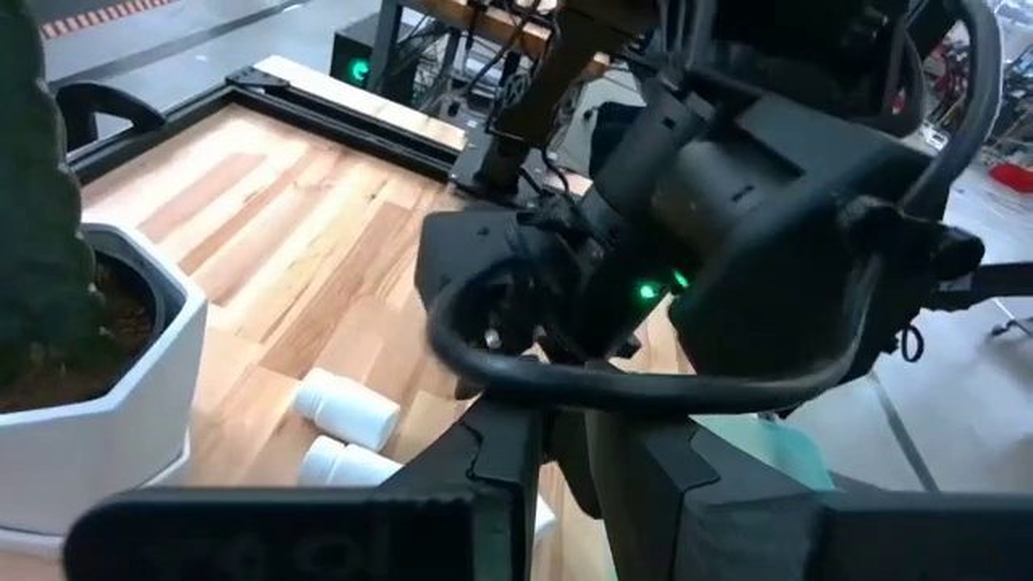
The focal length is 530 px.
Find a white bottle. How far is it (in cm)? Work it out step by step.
Pixel: (349, 410)
Endpoints: (301, 387), (391, 432)
Apparent size = sqrt((391 - 301)^2 + (432 - 387)^2) = 101 px
Physical size ≈ 7.2 cm
Depth = focal length * physical size / apparent size = 530 * 7.2 / 101 = 37.8 cm
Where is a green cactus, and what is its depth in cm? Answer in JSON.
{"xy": [52, 300], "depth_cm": 22.7}
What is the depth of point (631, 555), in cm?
7.4
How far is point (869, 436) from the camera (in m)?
2.05
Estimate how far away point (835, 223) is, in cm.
12.4
